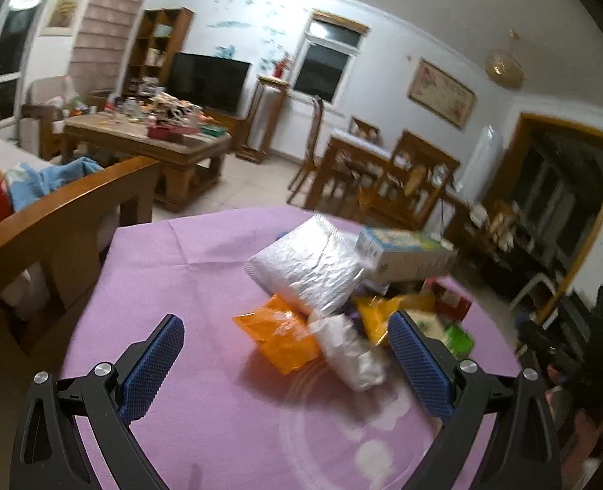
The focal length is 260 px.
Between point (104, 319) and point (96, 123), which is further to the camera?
point (96, 123)

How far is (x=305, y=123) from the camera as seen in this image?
3.440m

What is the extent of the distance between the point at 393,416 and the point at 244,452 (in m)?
0.128

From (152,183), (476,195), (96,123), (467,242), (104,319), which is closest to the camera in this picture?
(104,319)

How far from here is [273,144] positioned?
3.609 m

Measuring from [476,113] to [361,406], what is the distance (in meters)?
4.496

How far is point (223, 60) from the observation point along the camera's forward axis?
9.092ft

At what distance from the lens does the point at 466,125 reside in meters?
3.082

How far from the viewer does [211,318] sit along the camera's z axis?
203 millimetres

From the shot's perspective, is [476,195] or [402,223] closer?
[402,223]

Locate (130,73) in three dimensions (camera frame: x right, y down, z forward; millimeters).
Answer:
(-2860, -2966, 2879)

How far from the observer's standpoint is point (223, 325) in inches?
7.93

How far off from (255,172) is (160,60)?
267.1cm

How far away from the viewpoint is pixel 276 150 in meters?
3.650

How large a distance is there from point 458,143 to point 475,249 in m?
1.837

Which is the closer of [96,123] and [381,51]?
[96,123]

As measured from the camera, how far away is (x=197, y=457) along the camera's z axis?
102 millimetres

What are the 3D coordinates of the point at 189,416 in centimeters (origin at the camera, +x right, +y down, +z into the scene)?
(-7.0, 11.0, 12.4)

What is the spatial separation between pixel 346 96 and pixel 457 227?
2444 mm

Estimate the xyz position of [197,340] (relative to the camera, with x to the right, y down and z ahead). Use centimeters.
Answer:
(-8.1, 7.5, 17.8)

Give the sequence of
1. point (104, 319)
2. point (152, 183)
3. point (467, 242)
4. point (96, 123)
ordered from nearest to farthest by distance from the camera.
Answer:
point (104, 319) → point (152, 183) → point (96, 123) → point (467, 242)

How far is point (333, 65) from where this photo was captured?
307.1cm

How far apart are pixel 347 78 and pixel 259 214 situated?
3.677m
